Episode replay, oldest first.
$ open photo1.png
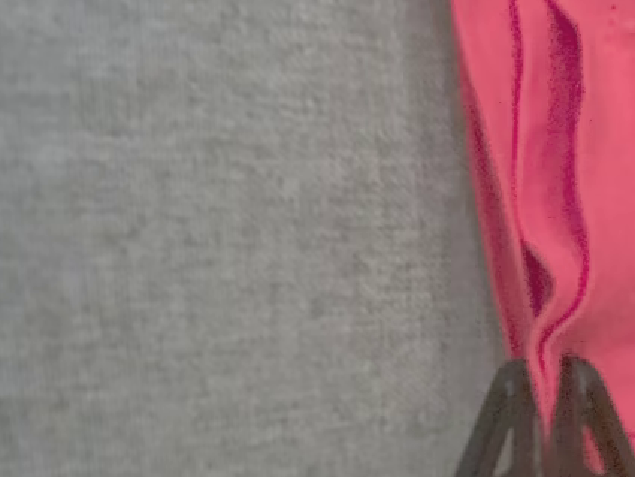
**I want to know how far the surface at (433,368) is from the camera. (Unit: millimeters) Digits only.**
109

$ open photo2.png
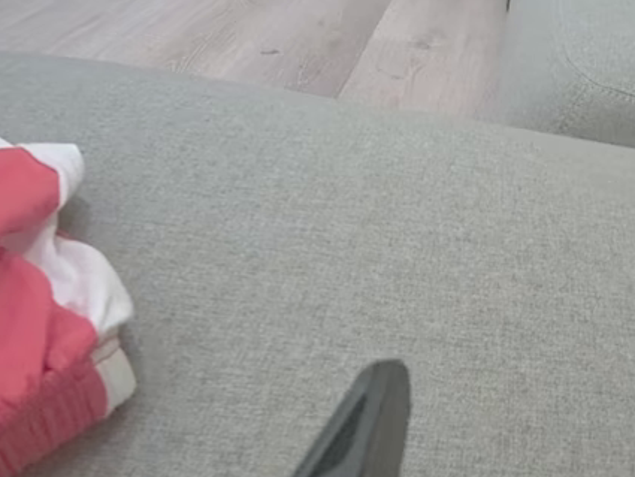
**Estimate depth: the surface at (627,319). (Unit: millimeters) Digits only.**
247

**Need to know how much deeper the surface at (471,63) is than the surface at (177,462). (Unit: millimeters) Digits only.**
1295

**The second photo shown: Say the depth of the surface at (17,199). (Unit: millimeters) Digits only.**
258

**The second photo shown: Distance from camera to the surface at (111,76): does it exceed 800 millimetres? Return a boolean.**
false

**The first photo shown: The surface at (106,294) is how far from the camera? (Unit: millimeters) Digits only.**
101

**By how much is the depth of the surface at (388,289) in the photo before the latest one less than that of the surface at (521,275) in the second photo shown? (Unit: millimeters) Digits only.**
162

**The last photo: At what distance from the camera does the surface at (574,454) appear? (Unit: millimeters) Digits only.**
198

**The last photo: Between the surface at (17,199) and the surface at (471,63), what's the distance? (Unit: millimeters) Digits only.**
1348

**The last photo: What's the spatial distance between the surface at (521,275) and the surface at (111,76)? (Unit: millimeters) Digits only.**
262

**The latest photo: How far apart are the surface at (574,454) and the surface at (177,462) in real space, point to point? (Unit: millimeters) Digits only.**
108

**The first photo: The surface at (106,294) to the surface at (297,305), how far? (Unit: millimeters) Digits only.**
23

